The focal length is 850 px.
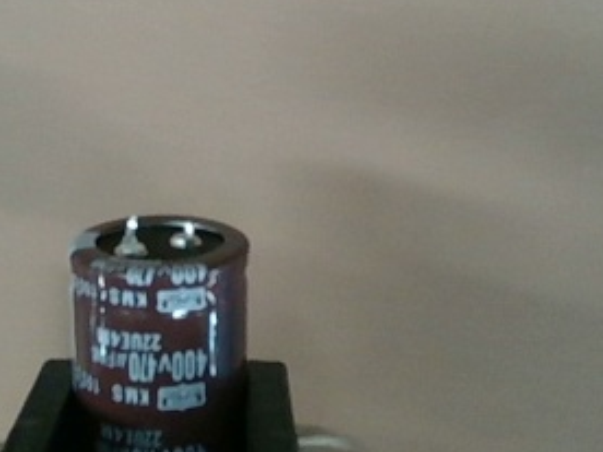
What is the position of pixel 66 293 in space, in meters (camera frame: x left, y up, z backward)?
(0.079, -0.022, -0.282)

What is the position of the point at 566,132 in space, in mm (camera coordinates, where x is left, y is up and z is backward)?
(-77, 28, -254)

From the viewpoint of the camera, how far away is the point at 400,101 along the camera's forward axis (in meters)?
0.254

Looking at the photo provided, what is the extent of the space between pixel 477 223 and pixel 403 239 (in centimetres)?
2.3

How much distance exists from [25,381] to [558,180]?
7.37 inches

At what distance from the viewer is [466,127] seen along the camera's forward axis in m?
0.255

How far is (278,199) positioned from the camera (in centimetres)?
26.6

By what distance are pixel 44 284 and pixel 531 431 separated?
0.164 m

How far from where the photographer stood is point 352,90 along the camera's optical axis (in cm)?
25.4

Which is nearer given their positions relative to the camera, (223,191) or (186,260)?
(186,260)

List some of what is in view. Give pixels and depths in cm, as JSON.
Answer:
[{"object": "dark maroon capacitor", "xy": [160, 339], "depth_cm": 14.1}]

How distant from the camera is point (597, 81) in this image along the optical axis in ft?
0.814

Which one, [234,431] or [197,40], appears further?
[197,40]

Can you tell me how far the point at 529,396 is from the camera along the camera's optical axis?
0.925ft

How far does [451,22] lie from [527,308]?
9.1 centimetres

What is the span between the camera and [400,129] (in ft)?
0.842

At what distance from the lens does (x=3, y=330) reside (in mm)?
288

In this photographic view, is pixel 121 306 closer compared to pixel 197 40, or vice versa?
pixel 121 306
